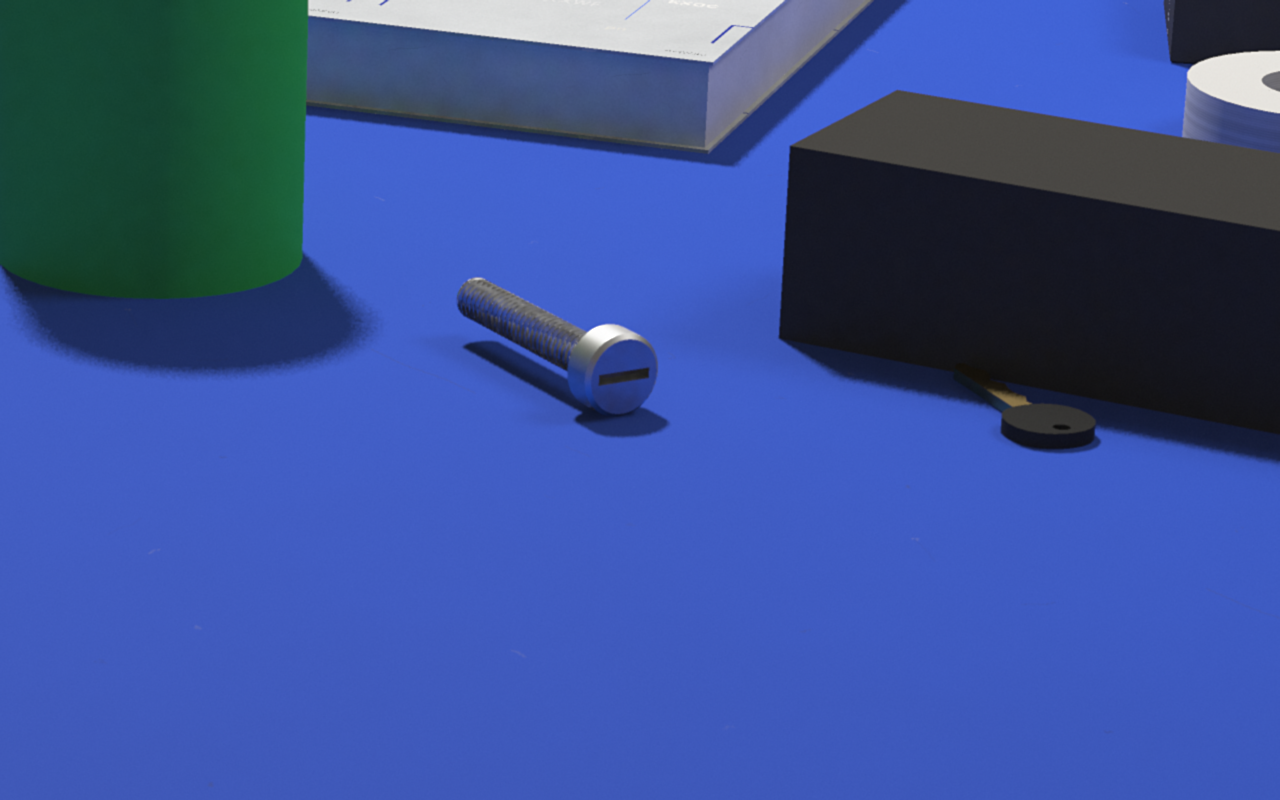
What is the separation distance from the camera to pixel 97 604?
91.3 cm

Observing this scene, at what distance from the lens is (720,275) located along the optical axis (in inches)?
44.87

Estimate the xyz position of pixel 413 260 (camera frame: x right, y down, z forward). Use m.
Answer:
(-0.054, -0.033, 1.140)

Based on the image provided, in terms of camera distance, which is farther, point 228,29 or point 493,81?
point 493,81

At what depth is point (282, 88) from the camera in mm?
1105

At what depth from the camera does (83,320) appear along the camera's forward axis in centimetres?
108.3

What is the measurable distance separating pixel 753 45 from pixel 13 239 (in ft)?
0.829

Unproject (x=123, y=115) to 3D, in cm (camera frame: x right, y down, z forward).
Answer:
(-11.8, -6.5, 108.7)

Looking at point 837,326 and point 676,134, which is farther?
point 676,134

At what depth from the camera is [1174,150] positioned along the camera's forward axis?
1091mm

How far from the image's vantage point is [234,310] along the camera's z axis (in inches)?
43.13

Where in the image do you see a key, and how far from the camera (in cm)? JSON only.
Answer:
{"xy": [1029, 416], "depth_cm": 103.7}

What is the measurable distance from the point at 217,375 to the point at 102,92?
0.263ft

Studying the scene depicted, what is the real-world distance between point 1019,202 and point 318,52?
0.275 meters

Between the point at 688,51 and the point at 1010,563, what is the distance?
31.8 centimetres

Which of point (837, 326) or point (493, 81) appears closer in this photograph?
point (837, 326)

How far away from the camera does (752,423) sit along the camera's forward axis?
40.75 inches

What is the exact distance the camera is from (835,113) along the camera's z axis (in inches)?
50.73
